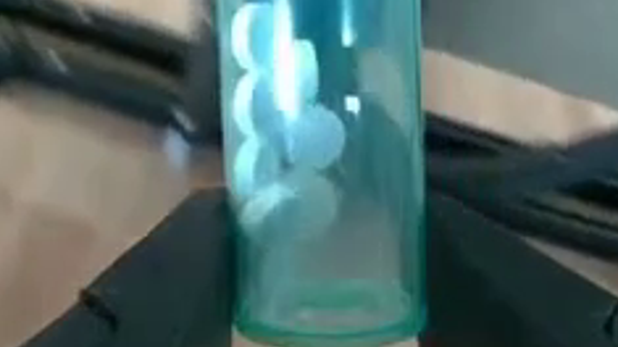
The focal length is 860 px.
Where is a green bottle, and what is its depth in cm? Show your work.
Location: (316, 80)
Edges: (219, 48), (419, 48)
Span in the image = 419 - 219 = 200 px
Physical span: about 2.4 cm
Distance from the camera = focal length * physical span / span in the image = 860 * 2.4 / 200 = 10.3 cm
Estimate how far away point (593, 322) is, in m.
0.071
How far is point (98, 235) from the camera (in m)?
0.446
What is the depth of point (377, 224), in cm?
9.8
